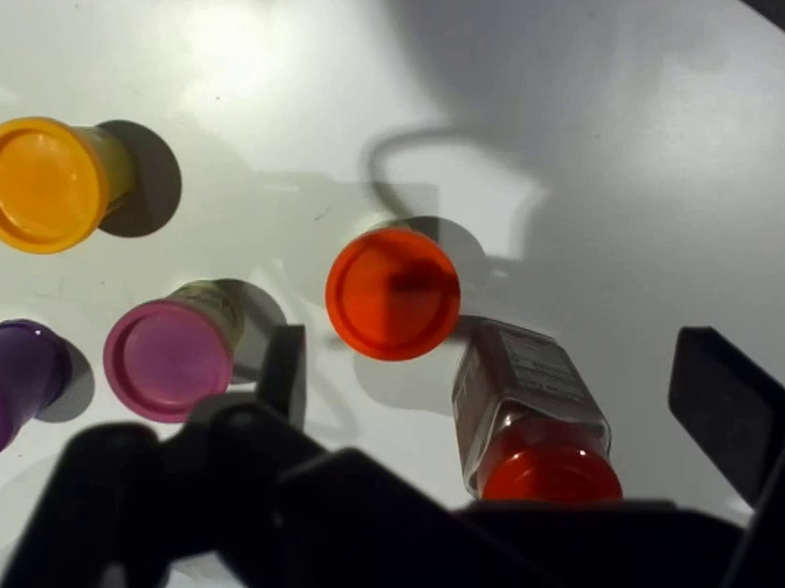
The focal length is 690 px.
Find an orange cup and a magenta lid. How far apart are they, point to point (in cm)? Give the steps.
Orange cup: at (394, 280), depth ≈ 25.8 cm
Magenta lid: at (166, 355), depth ≈ 27.3 cm
Difference across the image ≈ 9.5 cm
Depth difference = 27.3 − 25.8 = 1.5 cm
Total distance = √(difference across the image² + depth difference²) = √(9.5² + 1.5²) = 9.6 cm
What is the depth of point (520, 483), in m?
0.210
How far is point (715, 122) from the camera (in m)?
0.285
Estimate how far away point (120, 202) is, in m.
0.295
